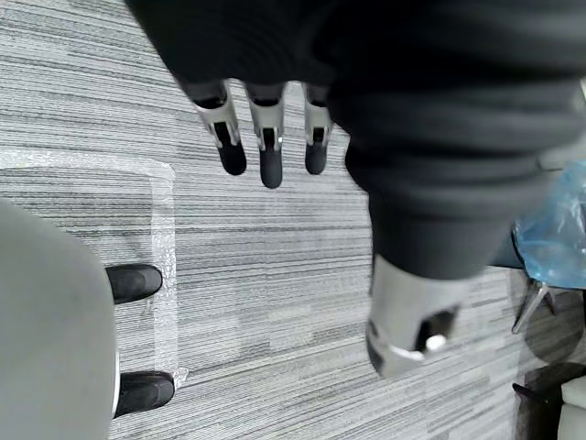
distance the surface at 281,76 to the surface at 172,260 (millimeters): 545
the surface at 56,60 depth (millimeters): 487
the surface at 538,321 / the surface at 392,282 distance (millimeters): 1442
